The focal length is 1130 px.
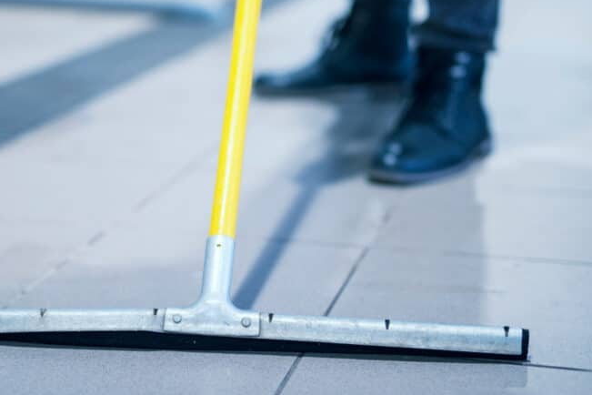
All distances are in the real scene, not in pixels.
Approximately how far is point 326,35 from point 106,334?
4.26ft

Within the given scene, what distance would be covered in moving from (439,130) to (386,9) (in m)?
0.51

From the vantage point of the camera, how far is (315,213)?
59.4 inches

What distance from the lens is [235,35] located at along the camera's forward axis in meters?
1.23

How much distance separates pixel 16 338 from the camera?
1.06 metres

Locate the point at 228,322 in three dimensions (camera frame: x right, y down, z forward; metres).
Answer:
(-0.06, 0.12, 1.05)

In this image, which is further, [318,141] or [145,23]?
[145,23]

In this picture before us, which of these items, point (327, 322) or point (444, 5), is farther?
point (444, 5)

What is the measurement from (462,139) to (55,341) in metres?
0.83

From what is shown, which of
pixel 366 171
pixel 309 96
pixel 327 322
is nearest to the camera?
pixel 327 322

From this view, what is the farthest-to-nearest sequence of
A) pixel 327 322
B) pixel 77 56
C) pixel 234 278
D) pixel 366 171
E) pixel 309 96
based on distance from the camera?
pixel 77 56
pixel 309 96
pixel 366 171
pixel 234 278
pixel 327 322

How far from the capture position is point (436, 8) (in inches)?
68.8

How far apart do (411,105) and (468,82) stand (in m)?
0.10

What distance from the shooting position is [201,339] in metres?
1.06

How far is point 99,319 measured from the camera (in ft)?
3.42

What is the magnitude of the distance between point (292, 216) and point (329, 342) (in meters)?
0.48

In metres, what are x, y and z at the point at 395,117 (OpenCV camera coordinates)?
(0.18, -0.14, 2.03)

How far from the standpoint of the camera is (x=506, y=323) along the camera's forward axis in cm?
117

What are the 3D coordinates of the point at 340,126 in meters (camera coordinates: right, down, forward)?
(0.08, -0.12, 1.96)

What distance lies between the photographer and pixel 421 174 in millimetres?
1631

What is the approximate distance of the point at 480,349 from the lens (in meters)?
1.04

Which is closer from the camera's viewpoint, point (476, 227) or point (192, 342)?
point (192, 342)
